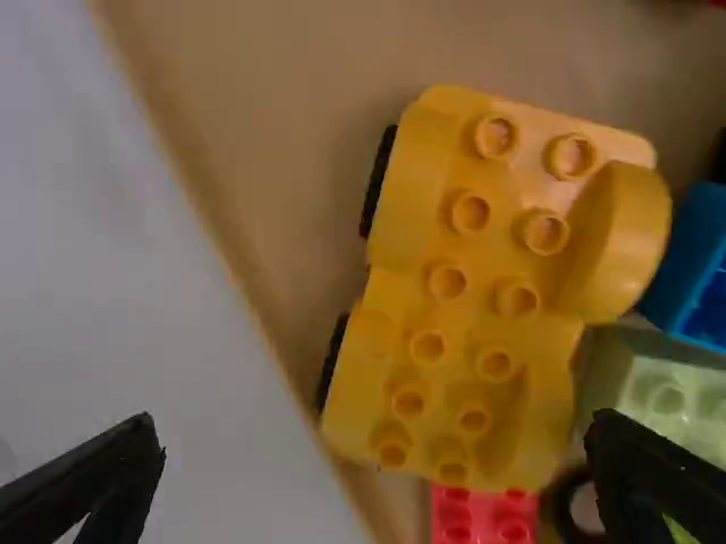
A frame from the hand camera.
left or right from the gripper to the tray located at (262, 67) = Left.
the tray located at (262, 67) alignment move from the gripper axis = 1.2 inches to the left; 2.8 inches up.
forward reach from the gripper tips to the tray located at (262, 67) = 2.4 inches.
